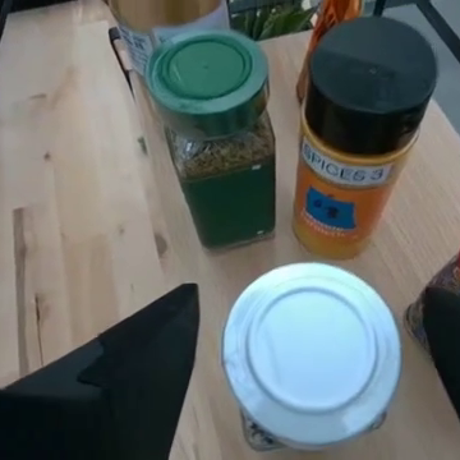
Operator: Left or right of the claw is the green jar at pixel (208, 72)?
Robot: Left
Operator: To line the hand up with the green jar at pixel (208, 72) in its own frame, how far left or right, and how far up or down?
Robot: Left: 3.4 centimetres, then up: 5.7 centimetres
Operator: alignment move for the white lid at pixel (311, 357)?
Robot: Left: 0.2 centimetres, then down: 0.8 centimetres
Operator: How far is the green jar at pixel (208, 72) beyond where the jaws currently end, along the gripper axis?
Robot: Roughly 5.9 centimetres
